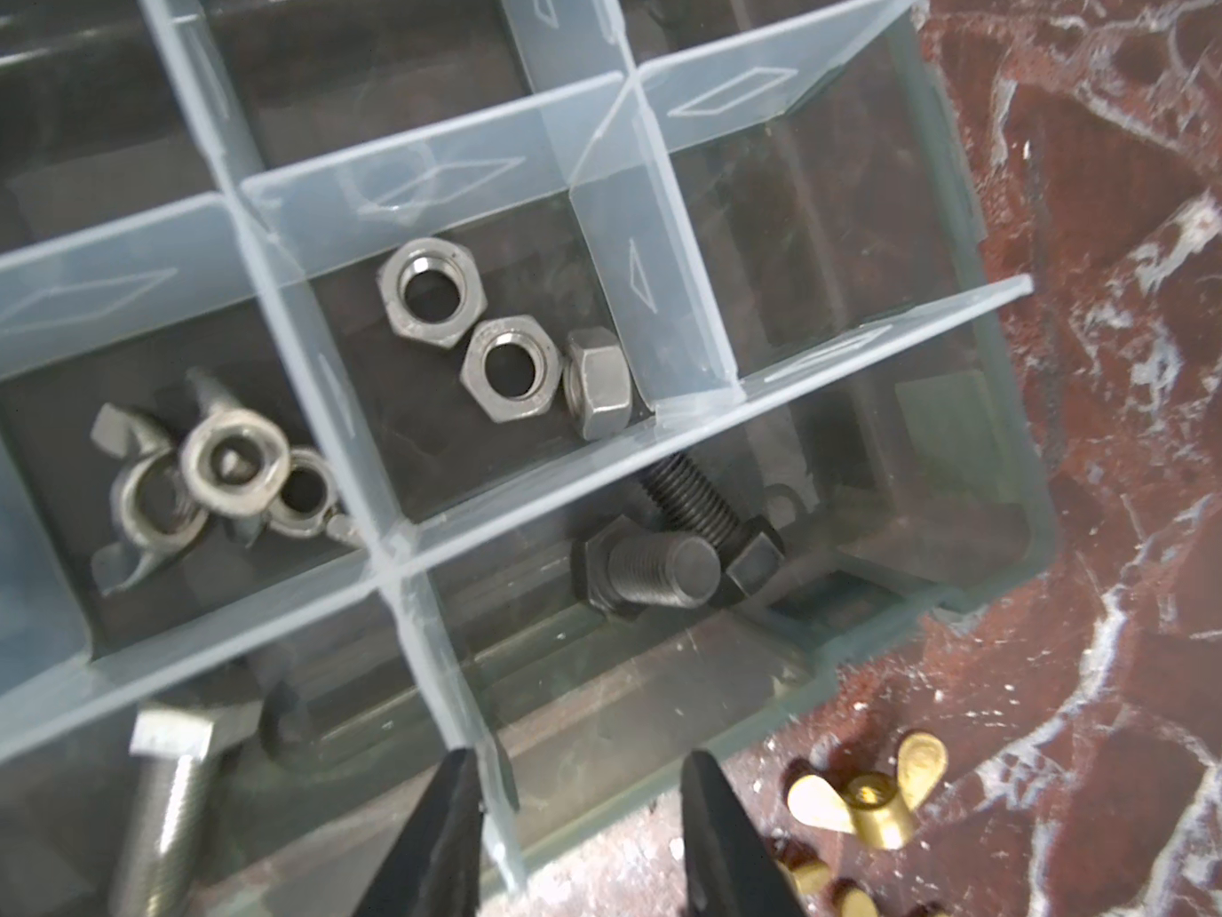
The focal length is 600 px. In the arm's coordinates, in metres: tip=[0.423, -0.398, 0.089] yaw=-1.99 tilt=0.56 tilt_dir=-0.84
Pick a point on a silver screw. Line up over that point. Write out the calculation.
Silver screw: pixel (170, 803)
Where the gripper would land: (518, 658)
Offset right in the picture ≈ -0.078 m
Offset up in the picture ≈ -0.019 m
Picture right, in the arm's axes = (cos(yaw), sin(yaw)) = (cos(-1.99), sin(-1.99)) = (-0.407, -0.913)
Picture up, in the arm's axes = (-sin(yaw), cos(yaw)) = (0.913, -0.407)
Move = offset right × picture right + offset up × picture up = -0.078 × (-0.407, -0.913) + (-0.019) × (0.913, -0.407) = (0.014, 0.079) m
Goal = tip + move = (0.423, -0.398) + (0.014, 0.079) = (0.437, -0.319) m
Length of the move = √(0.014² + 0.079²) = 0.080 m
Lined up already (within 0.02 m)? 0.080 ≥ 0.02, so no
